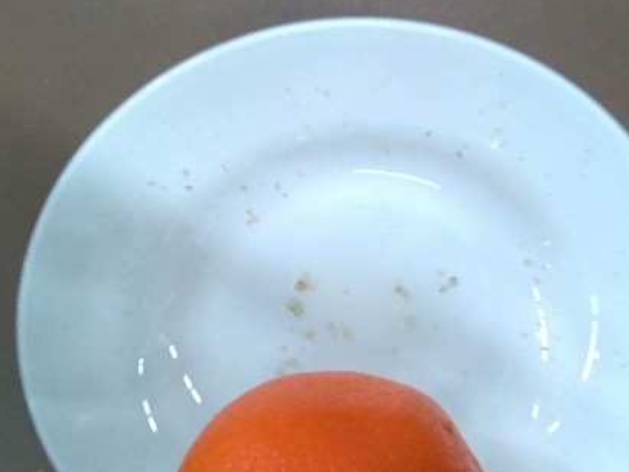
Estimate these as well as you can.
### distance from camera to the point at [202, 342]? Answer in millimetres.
approximately 225 mm

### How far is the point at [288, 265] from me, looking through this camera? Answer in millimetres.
approximately 217 mm

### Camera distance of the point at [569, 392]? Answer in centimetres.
approximately 21.2 cm

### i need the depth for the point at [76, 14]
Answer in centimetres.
approximately 20.2 cm

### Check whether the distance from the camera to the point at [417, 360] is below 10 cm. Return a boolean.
false

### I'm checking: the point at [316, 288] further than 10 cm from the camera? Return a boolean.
true

